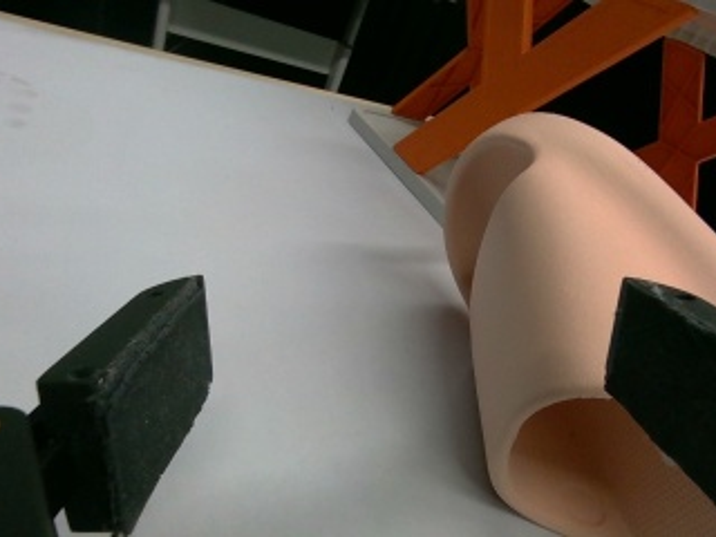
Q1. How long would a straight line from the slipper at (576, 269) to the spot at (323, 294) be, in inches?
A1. 4 in.

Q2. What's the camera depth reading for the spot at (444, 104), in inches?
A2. 18 in.

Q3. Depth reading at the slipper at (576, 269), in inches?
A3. 6 in.

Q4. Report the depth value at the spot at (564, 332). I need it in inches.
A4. 5 in.

